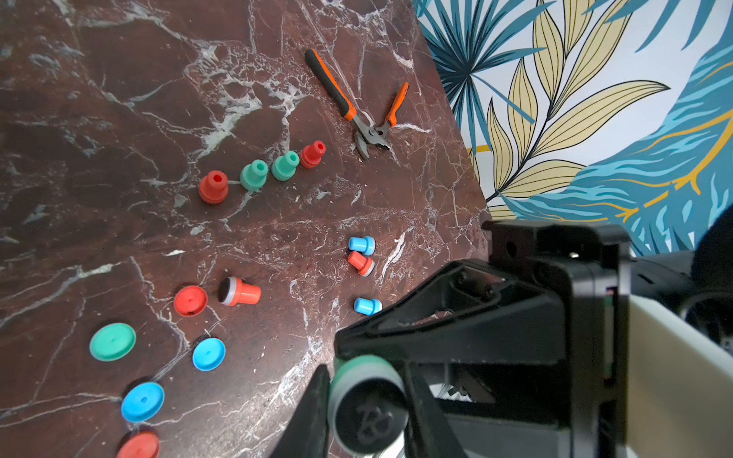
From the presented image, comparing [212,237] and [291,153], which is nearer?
[212,237]

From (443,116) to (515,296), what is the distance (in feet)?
1.997

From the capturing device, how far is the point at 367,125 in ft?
1.488

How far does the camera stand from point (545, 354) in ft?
0.292

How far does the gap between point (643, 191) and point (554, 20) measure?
366mm

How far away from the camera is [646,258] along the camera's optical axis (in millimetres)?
134

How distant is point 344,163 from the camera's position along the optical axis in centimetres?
40.4

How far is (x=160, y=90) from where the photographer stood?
27.0 centimetres

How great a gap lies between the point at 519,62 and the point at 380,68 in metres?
0.329

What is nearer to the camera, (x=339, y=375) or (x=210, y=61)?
(x=339, y=375)

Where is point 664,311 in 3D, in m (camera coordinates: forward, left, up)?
(0.088, -0.102, -0.027)

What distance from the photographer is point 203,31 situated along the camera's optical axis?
31.0cm

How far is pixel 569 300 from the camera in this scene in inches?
3.44

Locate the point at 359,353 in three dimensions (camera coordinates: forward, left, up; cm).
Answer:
(9.6, 0.3, -4.4)

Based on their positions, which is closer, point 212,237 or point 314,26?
point 212,237

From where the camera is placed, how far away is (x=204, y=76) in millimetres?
300

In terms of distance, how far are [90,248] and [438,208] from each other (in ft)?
1.642

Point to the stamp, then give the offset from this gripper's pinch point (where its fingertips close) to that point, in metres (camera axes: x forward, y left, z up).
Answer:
[367,403], offset (-0.016, 0.000, 0.000)
